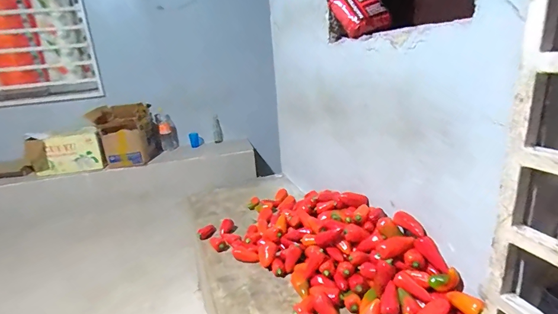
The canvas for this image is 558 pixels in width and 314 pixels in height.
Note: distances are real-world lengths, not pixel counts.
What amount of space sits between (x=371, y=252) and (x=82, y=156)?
77.67 inches

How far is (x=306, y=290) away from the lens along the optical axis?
770mm

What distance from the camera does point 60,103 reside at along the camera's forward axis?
222.8cm

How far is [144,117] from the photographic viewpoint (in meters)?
2.214

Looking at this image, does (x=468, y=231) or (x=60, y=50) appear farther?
(x=60, y=50)

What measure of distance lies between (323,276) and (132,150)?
1.822m

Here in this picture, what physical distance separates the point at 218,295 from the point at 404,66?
25.35 inches

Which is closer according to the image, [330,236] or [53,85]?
[330,236]

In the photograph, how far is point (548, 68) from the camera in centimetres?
40.2

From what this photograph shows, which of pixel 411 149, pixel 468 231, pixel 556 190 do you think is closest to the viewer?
pixel 556 190

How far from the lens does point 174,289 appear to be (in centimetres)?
146.5

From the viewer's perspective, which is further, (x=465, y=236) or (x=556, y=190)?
(x=465, y=236)

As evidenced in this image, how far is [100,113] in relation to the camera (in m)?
2.076

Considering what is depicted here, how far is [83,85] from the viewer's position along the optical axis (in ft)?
7.427

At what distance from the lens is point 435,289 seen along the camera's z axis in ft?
2.108

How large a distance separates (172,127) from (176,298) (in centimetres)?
139.5

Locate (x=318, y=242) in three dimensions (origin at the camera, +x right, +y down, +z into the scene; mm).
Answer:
(94, 202, 787)

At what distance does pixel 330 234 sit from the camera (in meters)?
0.778

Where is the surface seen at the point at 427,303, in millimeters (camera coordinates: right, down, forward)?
(279, 274, 621)

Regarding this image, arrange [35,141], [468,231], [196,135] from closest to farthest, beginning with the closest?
[468,231] < [35,141] < [196,135]

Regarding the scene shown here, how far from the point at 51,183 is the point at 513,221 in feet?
7.813

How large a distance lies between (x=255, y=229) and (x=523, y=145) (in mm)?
745

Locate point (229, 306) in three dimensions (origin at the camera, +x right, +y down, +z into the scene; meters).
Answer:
(-0.110, 0.332, 0.740)
